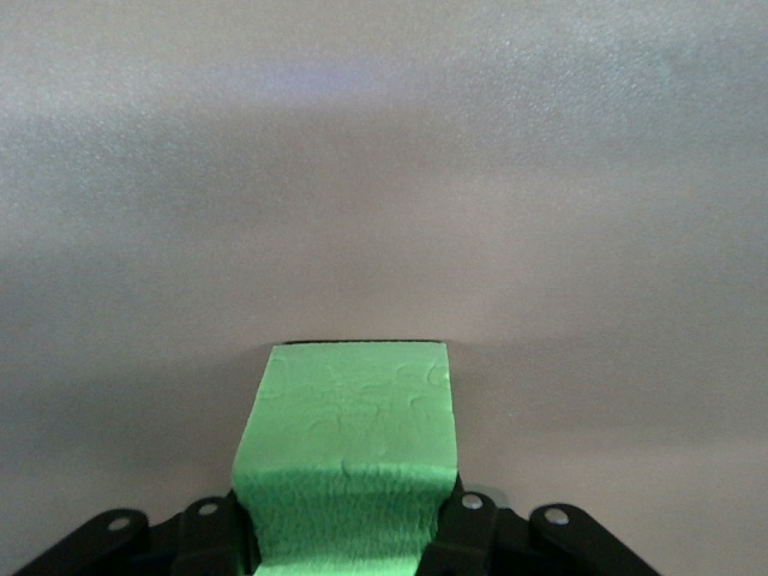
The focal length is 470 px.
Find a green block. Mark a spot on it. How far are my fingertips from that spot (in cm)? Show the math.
Where the fingertips would meet: pixel (356, 458), depth ~ 16.4 cm
Green block: pixel (345, 468), depth ~ 10.9 cm
Forward = object depth - fingertip depth = 10.9 - 16.4 = -5.5 cm
Right of the fingertips ~ 0.1 cm
Down from the fingertips ~ -1.8 cm
Distance = sqrt(forward**2 + right**2 + down**2) = sqrt((-5.5)**2 + 0.1**2 + (-1.8)**2) = 5.8 cm
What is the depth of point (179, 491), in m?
0.193
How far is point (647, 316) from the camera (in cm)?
16.2
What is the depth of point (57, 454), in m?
0.188
